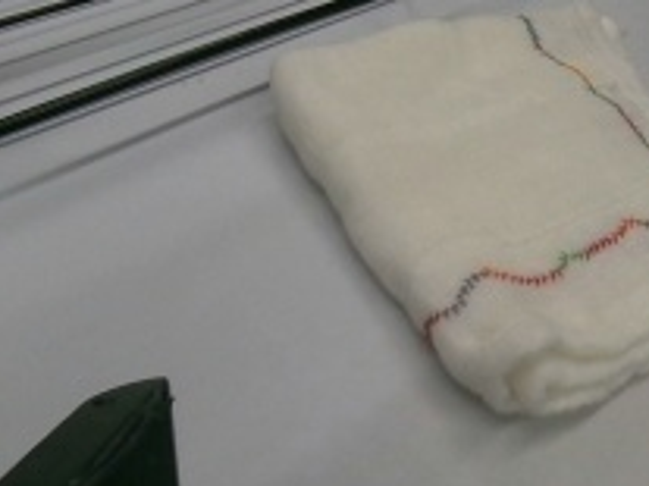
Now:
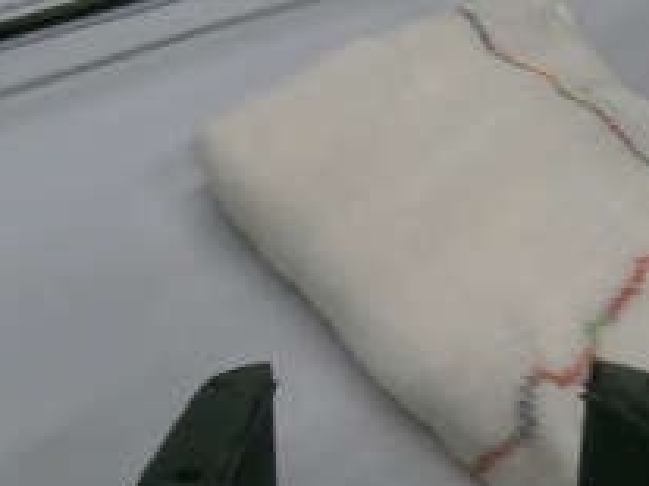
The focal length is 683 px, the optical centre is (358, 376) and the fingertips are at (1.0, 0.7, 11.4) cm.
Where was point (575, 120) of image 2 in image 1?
[595, 110]
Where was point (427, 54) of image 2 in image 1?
[482, 43]
